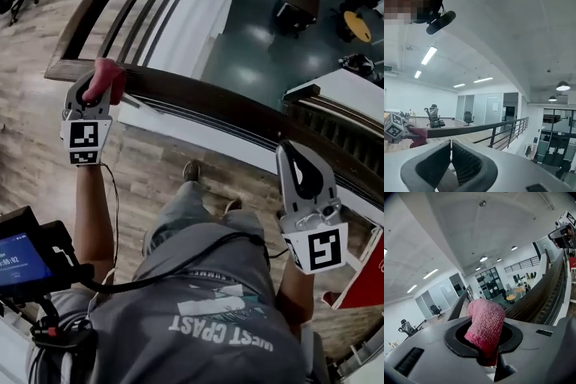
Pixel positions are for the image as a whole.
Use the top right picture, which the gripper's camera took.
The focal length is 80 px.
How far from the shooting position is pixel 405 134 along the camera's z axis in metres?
0.22

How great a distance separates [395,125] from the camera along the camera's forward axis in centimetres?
17.1

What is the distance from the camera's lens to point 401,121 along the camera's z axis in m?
0.22

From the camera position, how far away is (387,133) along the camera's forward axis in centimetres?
14.5

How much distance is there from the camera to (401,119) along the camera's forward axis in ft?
0.74

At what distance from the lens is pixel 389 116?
0.17m

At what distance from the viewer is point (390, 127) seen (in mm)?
154

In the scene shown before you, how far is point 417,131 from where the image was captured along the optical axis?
0.28 metres

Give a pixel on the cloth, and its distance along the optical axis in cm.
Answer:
[420, 133], 28.4 cm

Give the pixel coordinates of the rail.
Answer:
(468, 129)
